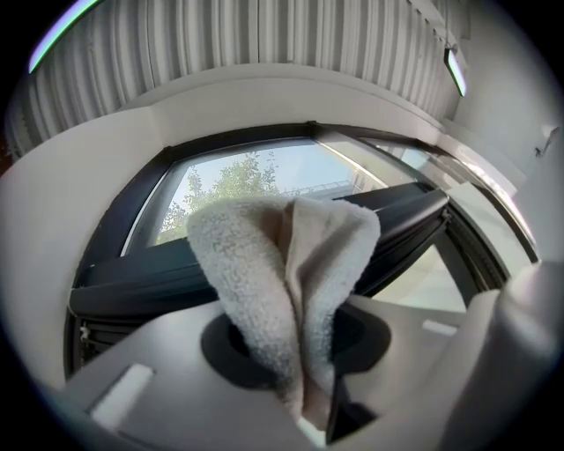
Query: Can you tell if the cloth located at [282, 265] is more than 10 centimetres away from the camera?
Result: No
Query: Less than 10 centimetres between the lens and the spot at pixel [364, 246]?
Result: Yes
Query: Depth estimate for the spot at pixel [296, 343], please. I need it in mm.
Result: 64 millimetres
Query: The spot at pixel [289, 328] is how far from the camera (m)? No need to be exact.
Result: 0.06 metres
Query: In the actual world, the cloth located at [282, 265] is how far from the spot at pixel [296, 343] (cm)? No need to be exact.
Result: 5 centimetres
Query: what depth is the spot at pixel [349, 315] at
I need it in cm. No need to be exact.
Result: 6 centimetres
